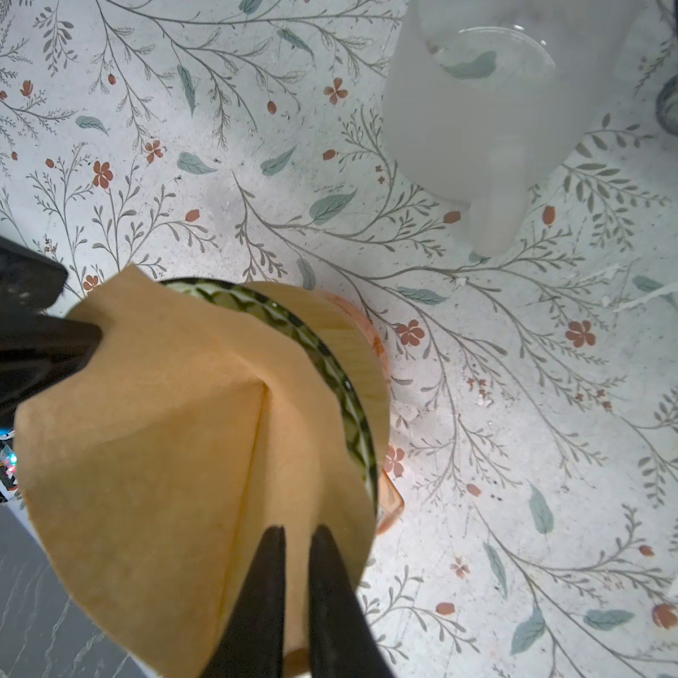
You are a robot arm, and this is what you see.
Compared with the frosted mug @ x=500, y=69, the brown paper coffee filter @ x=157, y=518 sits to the left in the photo.
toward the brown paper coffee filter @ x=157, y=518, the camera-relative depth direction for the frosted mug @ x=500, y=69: closer
